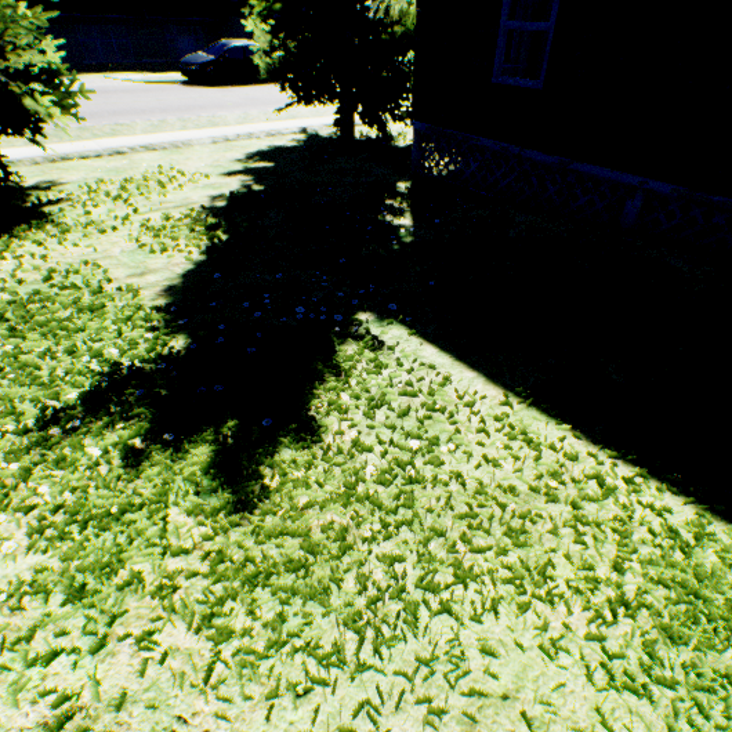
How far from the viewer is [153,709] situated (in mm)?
2329

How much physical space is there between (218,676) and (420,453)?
6.20 feet

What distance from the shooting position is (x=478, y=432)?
368cm

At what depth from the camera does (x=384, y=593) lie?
269 centimetres

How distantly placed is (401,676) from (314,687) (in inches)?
18.0

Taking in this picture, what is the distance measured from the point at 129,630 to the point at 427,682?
166 centimetres

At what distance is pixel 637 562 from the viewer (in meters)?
2.74

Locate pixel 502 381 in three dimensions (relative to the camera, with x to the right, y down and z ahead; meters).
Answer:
(1.33, 0.15, 4.19)

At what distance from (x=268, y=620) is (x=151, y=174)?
9.77 meters

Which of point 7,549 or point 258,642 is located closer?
point 258,642

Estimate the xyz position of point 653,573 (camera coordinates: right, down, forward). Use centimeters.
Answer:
(182, 131, 268)

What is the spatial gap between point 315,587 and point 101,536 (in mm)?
1502

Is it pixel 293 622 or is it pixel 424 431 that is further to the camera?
pixel 424 431

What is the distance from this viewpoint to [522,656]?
7.92 ft

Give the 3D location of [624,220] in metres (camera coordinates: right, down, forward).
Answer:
(4.02, -2.25, 6.53)

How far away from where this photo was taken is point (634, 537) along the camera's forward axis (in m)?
2.88

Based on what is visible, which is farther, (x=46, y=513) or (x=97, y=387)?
(x=97, y=387)

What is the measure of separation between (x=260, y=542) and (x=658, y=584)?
2501 millimetres

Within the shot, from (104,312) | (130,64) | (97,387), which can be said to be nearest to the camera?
(97,387)

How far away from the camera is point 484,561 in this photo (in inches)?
112

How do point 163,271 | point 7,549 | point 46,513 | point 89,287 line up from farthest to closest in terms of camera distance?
point 163,271, point 89,287, point 46,513, point 7,549

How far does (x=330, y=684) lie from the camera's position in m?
2.29

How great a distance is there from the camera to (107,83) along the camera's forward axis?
20500 millimetres
